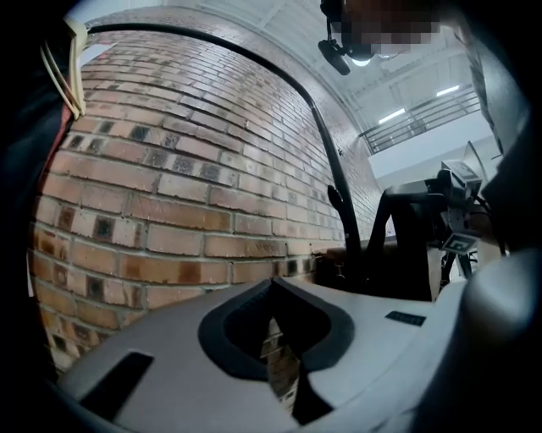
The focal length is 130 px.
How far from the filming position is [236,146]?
0.373 metres

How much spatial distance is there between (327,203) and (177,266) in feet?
2.186

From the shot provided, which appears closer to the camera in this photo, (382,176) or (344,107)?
(382,176)

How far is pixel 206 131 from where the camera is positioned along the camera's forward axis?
12.49 inches

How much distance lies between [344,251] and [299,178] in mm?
343

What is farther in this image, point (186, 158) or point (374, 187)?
point (374, 187)

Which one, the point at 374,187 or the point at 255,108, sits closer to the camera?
the point at 255,108

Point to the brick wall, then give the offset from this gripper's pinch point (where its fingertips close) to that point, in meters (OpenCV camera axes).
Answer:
[168,195], offset (-0.236, -0.097, 0.127)

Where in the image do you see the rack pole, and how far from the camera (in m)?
(336, 199), 0.187 m

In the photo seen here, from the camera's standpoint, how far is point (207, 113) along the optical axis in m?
0.329

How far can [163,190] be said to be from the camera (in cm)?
23.0

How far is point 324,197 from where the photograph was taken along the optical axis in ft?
2.094

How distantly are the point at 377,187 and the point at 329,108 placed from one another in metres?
2.119

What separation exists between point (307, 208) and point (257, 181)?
9.63 inches

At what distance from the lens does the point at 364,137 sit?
10.071 ft

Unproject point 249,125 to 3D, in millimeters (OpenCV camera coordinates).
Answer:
(-87, -344, 427)

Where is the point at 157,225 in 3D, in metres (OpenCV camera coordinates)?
(-0.236, 0.021, 0.213)

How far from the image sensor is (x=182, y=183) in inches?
10.22

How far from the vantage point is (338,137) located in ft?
3.940
